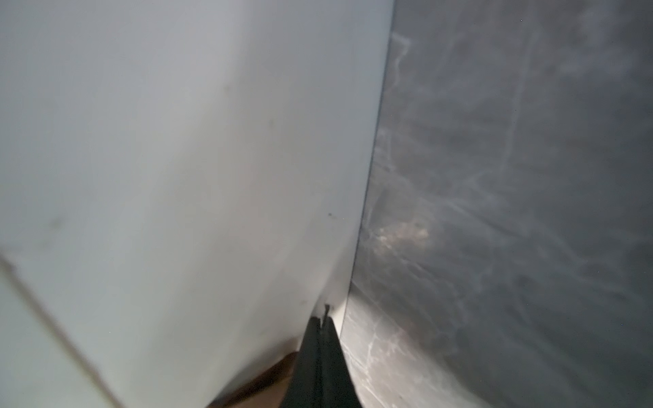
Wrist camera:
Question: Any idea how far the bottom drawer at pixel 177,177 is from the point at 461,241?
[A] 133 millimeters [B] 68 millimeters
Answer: B

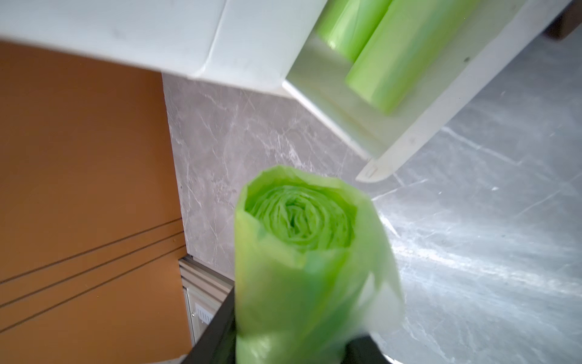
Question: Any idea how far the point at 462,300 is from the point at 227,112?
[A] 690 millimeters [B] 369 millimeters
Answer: B

